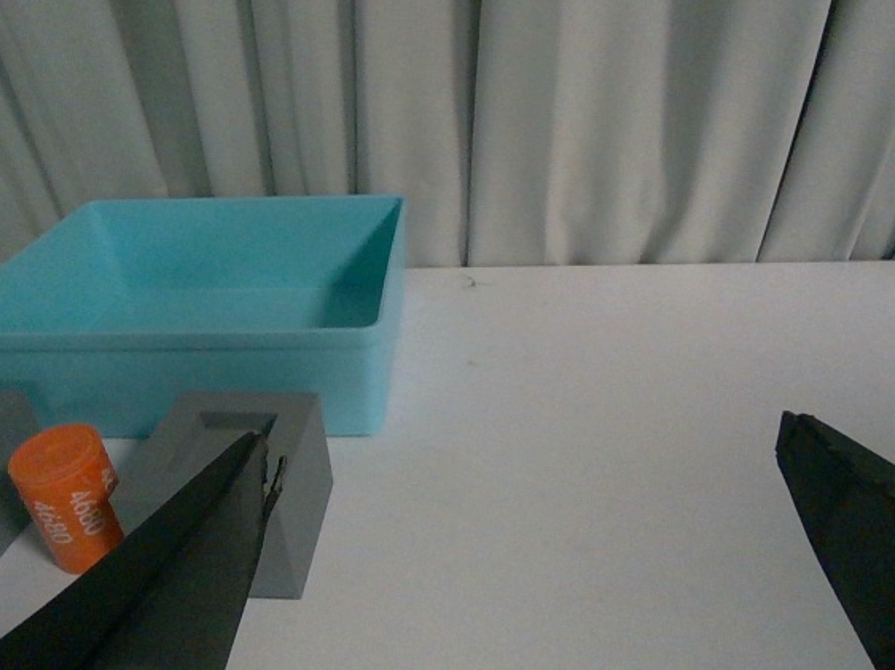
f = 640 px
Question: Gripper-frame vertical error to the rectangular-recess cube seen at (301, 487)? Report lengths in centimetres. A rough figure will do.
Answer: 21 cm down

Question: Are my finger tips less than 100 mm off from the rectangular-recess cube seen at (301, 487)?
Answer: no

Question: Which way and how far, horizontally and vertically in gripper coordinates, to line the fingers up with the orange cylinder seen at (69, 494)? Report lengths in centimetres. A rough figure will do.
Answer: 22 cm to the left, 20 cm down

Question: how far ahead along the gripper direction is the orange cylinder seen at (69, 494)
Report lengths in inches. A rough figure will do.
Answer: 7 in

